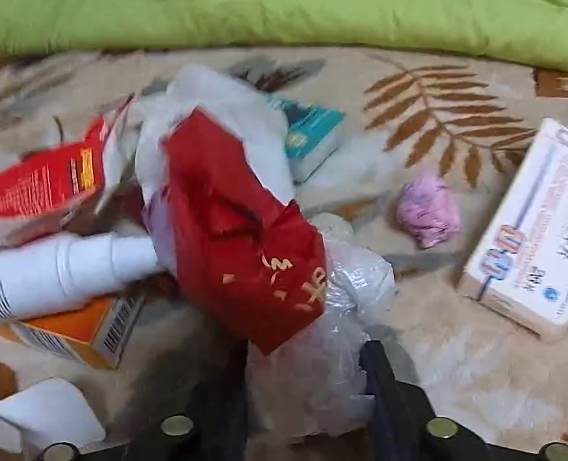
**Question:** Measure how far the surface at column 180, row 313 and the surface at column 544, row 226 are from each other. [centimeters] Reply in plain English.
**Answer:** From the surface at column 180, row 313 to the surface at column 544, row 226 it is 16.5 centimeters.

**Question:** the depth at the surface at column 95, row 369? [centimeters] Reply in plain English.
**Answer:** The camera is separated from the surface at column 95, row 369 by 15.1 centimeters.

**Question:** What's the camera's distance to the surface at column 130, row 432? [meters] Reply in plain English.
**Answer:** The distance between the lens and the surface at column 130, row 432 is 0.131 meters.

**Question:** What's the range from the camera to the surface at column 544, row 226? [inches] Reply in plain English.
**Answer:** The distance from the camera to the surface at column 544, row 226 is 5.9 inches.

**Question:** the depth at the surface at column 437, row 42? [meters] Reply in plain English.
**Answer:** The camera sees the surface at column 437, row 42 at a depth of 0.294 meters.

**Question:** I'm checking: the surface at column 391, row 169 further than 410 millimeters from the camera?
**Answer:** No

